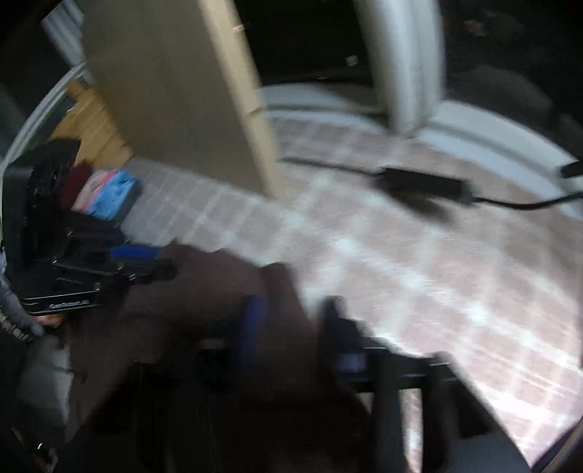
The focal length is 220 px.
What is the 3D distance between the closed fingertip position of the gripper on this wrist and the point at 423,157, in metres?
0.14

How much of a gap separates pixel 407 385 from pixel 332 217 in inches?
4.13

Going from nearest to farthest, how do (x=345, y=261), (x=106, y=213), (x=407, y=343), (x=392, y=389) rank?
1. (x=392, y=389)
2. (x=407, y=343)
3. (x=345, y=261)
4. (x=106, y=213)

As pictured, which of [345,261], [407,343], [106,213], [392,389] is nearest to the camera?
[392,389]

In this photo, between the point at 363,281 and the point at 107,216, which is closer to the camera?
the point at 363,281

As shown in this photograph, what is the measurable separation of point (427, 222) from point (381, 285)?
0.05 m

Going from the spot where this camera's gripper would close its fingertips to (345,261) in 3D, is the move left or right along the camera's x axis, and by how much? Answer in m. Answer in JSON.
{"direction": "right", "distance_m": 0.029}

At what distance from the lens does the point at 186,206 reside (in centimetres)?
21.3

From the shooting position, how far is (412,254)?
0.11 m

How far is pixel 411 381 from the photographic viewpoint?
0.205 feet

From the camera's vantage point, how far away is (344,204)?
0.14 metres

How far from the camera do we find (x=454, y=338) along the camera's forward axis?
0.08 m

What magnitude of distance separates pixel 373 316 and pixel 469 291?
54mm

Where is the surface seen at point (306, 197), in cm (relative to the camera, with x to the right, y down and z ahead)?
(1.0, -3.4, 15.5)

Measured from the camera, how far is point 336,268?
0.12m

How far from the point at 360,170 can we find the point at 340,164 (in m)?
0.02

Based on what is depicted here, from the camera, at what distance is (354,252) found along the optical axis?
0.12m

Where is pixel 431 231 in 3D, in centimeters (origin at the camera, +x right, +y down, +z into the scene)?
(7.9, -0.8, 10.8)

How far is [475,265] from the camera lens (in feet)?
0.29

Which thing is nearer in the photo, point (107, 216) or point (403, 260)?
point (403, 260)

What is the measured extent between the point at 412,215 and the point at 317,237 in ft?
0.20

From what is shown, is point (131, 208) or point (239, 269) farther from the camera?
point (131, 208)

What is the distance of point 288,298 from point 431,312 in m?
0.07

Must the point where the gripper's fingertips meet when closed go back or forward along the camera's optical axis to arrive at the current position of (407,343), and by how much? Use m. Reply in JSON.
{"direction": "back", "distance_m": 0.040}

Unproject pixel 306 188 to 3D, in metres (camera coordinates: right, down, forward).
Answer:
(0.011, -0.042, 0.159)

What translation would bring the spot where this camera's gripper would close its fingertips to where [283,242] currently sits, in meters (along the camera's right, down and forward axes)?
(-0.007, -0.039, 0.016)

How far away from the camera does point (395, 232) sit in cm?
11.8
